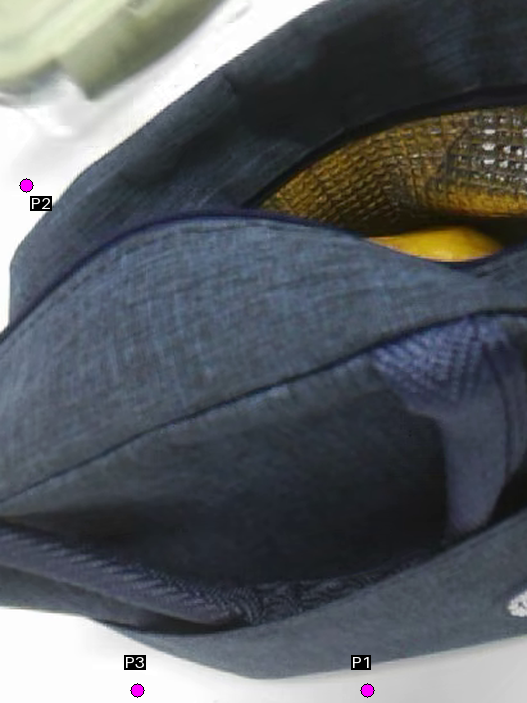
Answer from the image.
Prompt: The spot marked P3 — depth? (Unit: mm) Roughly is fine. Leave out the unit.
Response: 332

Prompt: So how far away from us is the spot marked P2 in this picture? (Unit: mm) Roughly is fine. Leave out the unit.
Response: 440

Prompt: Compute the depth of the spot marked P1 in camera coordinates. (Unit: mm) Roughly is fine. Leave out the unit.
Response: 296

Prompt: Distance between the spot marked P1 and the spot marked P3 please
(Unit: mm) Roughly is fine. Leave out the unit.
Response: 119

